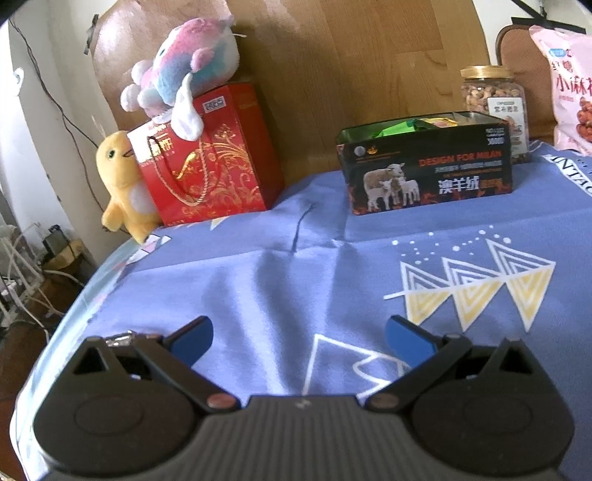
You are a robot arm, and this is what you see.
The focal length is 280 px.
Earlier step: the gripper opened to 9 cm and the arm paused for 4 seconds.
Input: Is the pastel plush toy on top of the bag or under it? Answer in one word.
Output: On
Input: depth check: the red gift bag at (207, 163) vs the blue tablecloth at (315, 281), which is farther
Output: the red gift bag
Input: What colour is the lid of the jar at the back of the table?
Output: The lid of the jar is gold.
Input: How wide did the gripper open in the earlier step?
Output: 9 cm
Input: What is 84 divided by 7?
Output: It is 12
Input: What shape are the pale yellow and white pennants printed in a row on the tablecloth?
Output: They are triangles.
